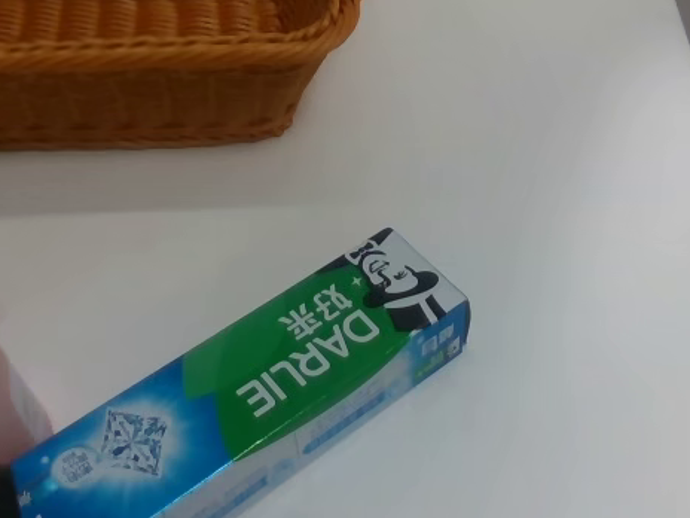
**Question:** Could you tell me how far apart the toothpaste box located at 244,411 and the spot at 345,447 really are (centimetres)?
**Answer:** The distance from the toothpaste box located at 244,411 to the spot at 345,447 is 6.3 centimetres.

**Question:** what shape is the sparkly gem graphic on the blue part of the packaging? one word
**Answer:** diamond

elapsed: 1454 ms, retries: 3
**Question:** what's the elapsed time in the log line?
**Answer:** 1454 ms

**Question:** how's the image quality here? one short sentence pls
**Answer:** It's a bit soft and grainy, but the large lettering is still readable.

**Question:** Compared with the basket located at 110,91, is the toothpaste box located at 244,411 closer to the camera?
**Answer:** yes

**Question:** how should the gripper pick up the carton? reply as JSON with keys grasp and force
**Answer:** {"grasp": "close across the narrow width near the middle", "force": "light, so the cardboard doesn't crush"}

